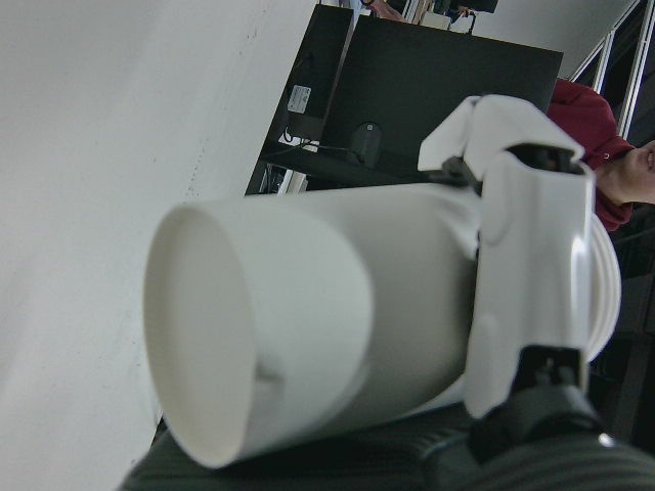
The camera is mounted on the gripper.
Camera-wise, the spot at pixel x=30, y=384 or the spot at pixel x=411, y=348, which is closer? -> The spot at pixel x=411, y=348
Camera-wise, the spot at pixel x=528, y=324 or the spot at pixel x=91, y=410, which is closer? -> The spot at pixel x=528, y=324
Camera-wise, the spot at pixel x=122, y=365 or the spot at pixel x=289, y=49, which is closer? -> The spot at pixel x=122, y=365
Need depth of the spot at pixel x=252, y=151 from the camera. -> 51.8 cm
